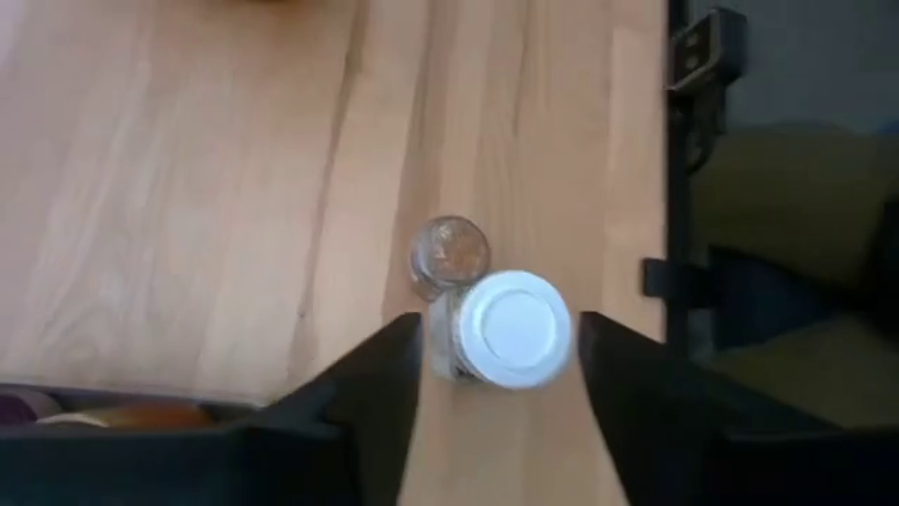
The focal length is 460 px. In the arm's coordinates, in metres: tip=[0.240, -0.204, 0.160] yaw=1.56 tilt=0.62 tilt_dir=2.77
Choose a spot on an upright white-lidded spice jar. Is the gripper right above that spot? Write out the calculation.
Upright white-lidded spice jar: pixel (516, 326)
Where the gripper would land: (402, 351)
Gap right in the picture ≈ 0.029 m
Gap up in the picture ≈ 0.007 m
Picture right, in the arm's axes = (cos(yaw), sin(yaw)) = (cos(1.56), sin(1.56)) = (0.011, 1.000)
Picture up, in the arm's axes = (-sin(yaw), cos(yaw)) = (-1.000, 0.011)
Move = gap right × picture right + gap up × picture up = 0.029 × (0.011, 1.000) + 0.007 × (-1.000, 0.011) = (-0.007, 0.029) m
New position = tip + move = (0.240, -0.204) + (-0.007, 0.029) = (0.233, -0.175) m
Length of the move = √((-0.007)² + 0.029²) = 0.030 m
Lined up (within 0.02 m)? 0.030 ≥ 0.02, so no
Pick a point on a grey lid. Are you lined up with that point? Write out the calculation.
Grey lid: pixel (450, 253)
Where the gripper would land: (402, 351)
Gap right in the picture ≈ 0.015 m
Gap up in the picture ≈ 0.046 m
Picture right, in the arm's axes = (cos(yaw), sin(yaw)) = (cos(1.56), sin(1.56)) = (0.011, 1.000)
Picture up, in the arm's axes = (-sin(yaw), cos(yaw)) = (-1.000, 0.011)
Move = gap right × picture right + gap up × picture up = 0.015 × (0.011, 1.000) + 0.046 × (-1.000, 0.011) = (-0.046, 0.016) m
New position = tip + move = (0.240, -0.204) + (-0.046, 0.016) = (0.194, -0.188) m
Length of the move = √((-0.046)² + 0.016²) = 0.049 m
Lined up (within 0.02 m)? 0.049 ≥ 0.02, so no
